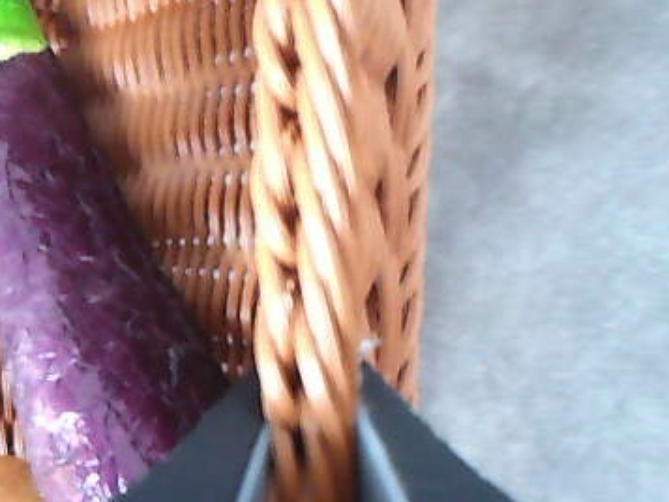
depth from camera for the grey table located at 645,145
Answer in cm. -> About 24.8 cm.
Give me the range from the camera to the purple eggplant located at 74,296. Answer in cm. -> The purple eggplant located at 74,296 sits about 19.5 cm away.
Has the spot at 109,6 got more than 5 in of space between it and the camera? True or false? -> true
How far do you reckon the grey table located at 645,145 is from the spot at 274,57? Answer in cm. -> Straight line: 16.5 cm.
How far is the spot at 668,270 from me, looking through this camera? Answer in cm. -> Around 24.2 cm.
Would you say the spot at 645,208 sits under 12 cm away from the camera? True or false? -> false
